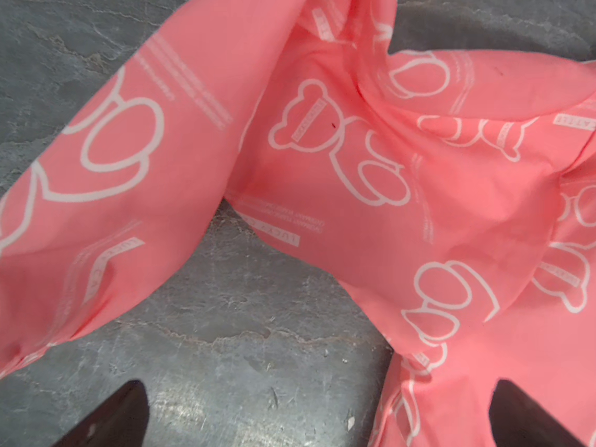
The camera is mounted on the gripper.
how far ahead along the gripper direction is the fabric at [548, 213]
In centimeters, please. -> Roughly 9.5 cm ahead of the tips.
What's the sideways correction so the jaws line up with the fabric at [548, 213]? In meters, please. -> It's 0.120 m to the right.
